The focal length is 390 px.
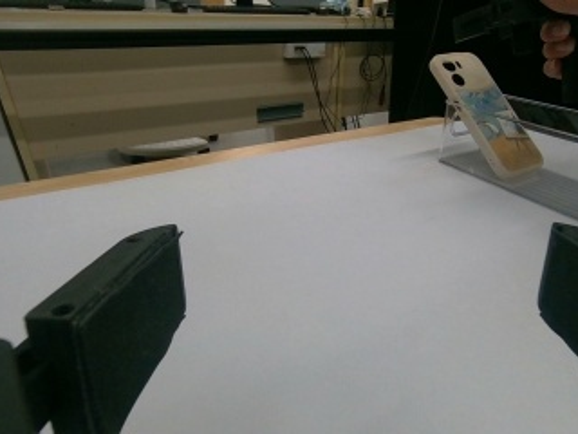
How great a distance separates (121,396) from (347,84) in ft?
5.86

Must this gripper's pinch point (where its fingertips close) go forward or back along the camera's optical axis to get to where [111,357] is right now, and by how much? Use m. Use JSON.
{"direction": "back", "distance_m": 0.045}

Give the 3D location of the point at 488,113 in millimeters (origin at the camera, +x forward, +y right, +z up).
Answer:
(429, 228, 119)

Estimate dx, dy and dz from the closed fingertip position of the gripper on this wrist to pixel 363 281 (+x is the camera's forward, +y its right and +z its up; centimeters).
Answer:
(15.3, 3.3, -3.6)

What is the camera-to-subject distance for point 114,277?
0.237ft

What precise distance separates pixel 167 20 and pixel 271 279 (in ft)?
4.20

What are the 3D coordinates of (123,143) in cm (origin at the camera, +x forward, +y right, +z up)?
(141.9, -57.5, 25.7)

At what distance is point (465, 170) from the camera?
0.44 m

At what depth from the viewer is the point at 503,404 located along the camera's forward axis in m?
0.18

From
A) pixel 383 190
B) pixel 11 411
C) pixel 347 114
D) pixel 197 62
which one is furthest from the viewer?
pixel 347 114

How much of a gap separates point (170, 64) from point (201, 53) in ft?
0.37

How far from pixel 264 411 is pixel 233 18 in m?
1.44

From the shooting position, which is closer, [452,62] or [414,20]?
[452,62]

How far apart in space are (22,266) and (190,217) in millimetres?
122

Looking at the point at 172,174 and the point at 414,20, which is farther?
the point at 414,20

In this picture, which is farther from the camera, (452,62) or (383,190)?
(452,62)

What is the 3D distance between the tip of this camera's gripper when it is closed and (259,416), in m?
0.11

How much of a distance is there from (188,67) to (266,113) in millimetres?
350

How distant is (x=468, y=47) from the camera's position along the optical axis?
119.9 cm

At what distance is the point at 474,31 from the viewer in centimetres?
37.7

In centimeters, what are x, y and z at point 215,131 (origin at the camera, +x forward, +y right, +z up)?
(155.1, -28.0, 33.4)

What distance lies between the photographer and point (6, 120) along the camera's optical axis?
4.004ft

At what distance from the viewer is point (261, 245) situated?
1.008 ft

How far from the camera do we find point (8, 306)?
0.25 metres

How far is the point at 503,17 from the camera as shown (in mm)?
342

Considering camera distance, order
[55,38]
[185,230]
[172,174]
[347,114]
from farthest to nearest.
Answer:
[347,114] > [55,38] > [172,174] > [185,230]

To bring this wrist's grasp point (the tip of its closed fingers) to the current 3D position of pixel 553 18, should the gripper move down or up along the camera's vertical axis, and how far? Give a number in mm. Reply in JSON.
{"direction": "up", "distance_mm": 185}
